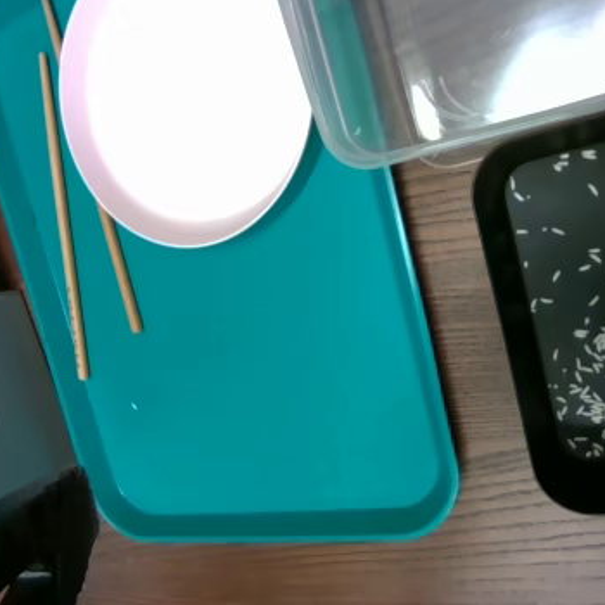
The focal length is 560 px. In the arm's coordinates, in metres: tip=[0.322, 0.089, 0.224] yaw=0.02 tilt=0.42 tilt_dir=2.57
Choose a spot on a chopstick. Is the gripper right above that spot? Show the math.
Chopstick: at (56, 33)
Spot straight below the gripper: (505, 279)
Error right in the image ≈ -0.310 m
Error up in the image ≈ 0.150 m
Image right, in the arm's axes = (cos(yaw), sin(yaw)) = (cos(0.02), sin(0.02)) = (1.000, 0.020)
Image up, in the arm's axes = (-sin(yaw), cos(yaw)) = (-0.020, 1.000)
Move = error right × image right + error up × image up = -0.310 × (1.000, 0.020) + 0.150 × (-0.020, 1.000) = (-0.313, 0.144) m
Target = tip + move = (0.322, 0.089) + (-0.313, 0.144) = (0.009, 0.233) m
Length of the move = √((-0.313)² + 0.144²) = 0.345 m
Lined up (within 0.02 m)? 0.345 ≥ 0.02, so no
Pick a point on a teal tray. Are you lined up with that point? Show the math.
Teal tray: at (254, 413)
Spot straight below the gripper: (505, 279)
Error right in the image ≈ -0.163 m
Error up in the image ≈ -0.107 m
Image right, in the arm's axes = (cos(yaw), sin(yaw)) = (cos(0.02), sin(0.02)) = (1.000, 0.020)
Image up, in the arm's axes = (-sin(yaw), cos(yaw)) = (-0.020, 1.000)
Move = error right × image right + error up × image up = -0.163 × (1.000, 0.020) + (-0.107) × (-0.020, 1.000) = (-0.161, -0.110) m
Target = tip + move = (0.322, 0.089) + (-0.161, -0.110) = (0.161, -0.021) m
Length of the move = √((-0.161)² + (-0.110)²) = 0.195 m
Lined up (within 0.02 m)? 0.195 ≥ 0.02, so no
